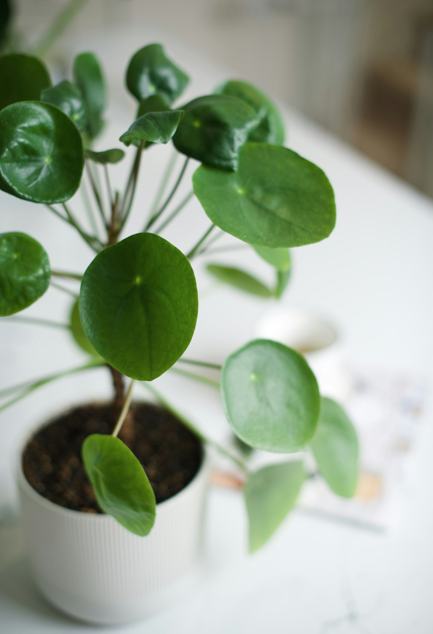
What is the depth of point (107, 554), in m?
0.569
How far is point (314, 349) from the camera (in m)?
0.922
